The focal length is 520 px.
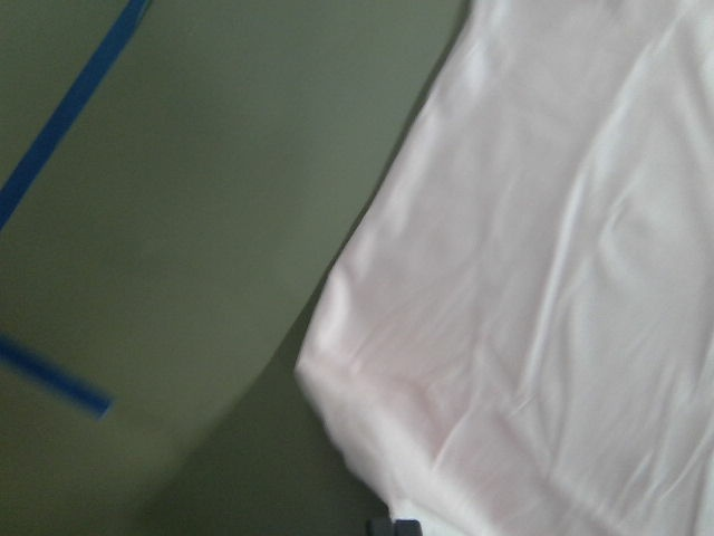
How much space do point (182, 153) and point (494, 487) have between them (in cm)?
24.1

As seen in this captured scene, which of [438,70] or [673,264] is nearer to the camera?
[438,70]

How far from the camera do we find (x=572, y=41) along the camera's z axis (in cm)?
28.4

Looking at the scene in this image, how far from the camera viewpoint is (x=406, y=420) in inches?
10.85

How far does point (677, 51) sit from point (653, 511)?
265mm

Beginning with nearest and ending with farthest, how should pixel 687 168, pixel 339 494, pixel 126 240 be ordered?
pixel 126 240, pixel 339 494, pixel 687 168

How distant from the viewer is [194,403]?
0.858ft

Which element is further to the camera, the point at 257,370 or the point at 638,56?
the point at 638,56

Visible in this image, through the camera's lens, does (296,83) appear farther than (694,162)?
No

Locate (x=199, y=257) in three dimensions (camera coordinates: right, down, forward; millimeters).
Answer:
(-79, -7, 259)

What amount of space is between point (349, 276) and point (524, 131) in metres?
0.124

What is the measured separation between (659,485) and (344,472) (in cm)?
18.7

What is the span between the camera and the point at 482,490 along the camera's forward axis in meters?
0.284

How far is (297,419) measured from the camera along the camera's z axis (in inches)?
10.61

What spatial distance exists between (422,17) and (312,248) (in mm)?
133

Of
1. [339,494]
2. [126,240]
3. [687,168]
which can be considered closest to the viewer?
[126,240]

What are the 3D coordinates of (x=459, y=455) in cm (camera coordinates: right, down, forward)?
(5.5, 10.0, 28.1)

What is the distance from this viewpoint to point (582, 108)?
286 millimetres

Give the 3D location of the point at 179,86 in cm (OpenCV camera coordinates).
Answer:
(-8.7, -9.0, 25.4)

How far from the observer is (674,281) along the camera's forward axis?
297 mm

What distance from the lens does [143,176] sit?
0.833 feet

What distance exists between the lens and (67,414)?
0.831 feet

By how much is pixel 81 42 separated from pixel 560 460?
0.328 metres
